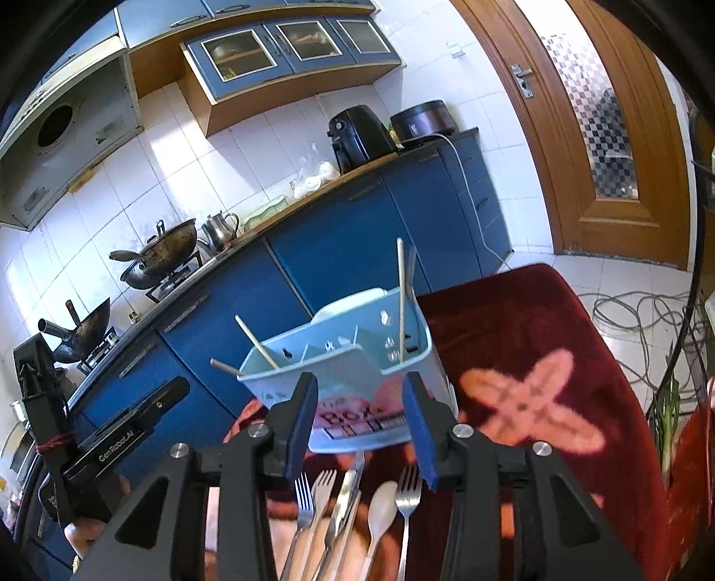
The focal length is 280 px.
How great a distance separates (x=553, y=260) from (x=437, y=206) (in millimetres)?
780

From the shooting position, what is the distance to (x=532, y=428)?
0.199m

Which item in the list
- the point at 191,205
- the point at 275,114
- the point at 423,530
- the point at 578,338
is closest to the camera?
the point at 423,530

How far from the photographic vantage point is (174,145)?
2.755 feet

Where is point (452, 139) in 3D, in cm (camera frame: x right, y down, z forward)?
(43.0, -78.4, 103.1)

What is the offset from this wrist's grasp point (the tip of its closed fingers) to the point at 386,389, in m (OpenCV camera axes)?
(0.023, 0.031, 0.099)

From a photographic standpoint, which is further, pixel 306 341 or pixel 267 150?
pixel 267 150

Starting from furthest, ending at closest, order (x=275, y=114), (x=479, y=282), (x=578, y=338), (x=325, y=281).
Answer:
(x=275, y=114) → (x=325, y=281) → (x=479, y=282) → (x=578, y=338)

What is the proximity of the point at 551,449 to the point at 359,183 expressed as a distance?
887 millimetres

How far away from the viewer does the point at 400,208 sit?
0.936 metres

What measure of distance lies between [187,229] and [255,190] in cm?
48.8

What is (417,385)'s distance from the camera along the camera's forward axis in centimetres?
10.9

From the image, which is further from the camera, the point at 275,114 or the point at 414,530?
the point at 275,114

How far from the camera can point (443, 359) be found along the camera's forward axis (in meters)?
0.341

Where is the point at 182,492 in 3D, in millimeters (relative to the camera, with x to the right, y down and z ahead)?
(-44, 46, 47)

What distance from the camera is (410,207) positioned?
3.145ft

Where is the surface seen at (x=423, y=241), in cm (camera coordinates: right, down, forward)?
(25.4, -26.9, 102.4)

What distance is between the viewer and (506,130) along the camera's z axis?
1.005m

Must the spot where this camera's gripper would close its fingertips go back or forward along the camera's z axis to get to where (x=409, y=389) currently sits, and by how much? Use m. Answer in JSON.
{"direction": "back", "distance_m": 0.019}

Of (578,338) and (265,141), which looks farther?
(265,141)

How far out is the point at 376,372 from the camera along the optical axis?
0.219 m

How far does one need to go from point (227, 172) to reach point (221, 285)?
699mm

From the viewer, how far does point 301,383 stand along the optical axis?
10.8cm

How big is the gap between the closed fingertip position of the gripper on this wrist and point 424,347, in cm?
12.9

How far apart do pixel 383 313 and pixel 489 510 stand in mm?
220

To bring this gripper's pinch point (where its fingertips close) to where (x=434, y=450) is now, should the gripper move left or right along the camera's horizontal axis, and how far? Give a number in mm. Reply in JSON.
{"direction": "right", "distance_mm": 22}

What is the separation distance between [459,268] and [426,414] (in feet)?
3.915
